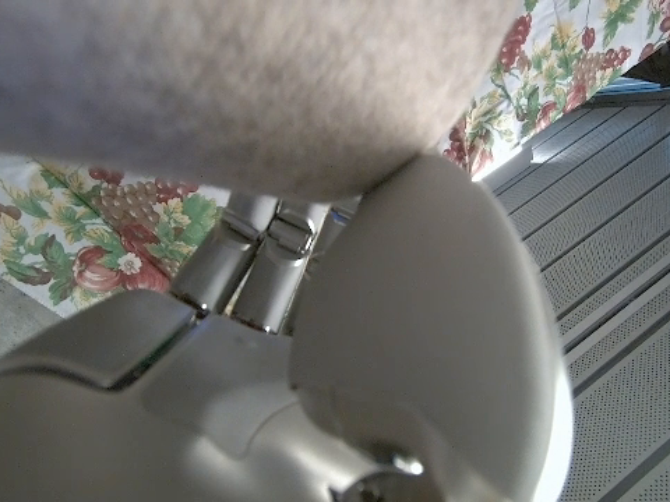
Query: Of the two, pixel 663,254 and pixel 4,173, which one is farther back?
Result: pixel 663,254
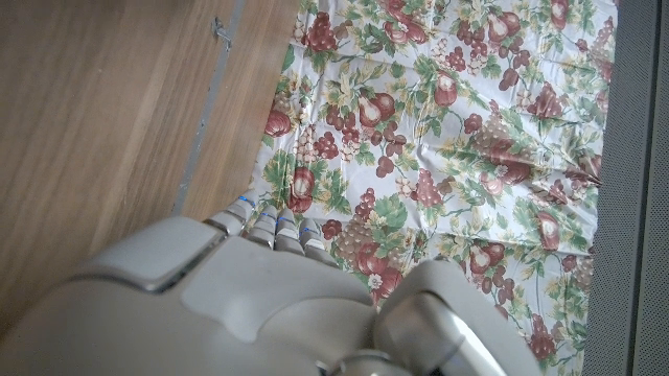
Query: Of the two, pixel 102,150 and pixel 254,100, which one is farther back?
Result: pixel 254,100
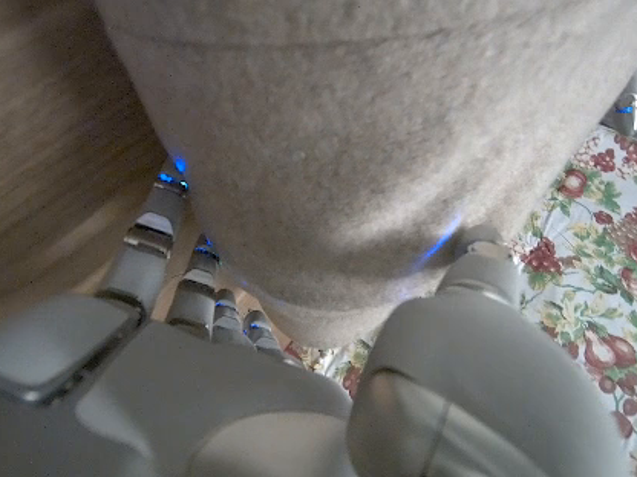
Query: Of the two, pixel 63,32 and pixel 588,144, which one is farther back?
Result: pixel 588,144
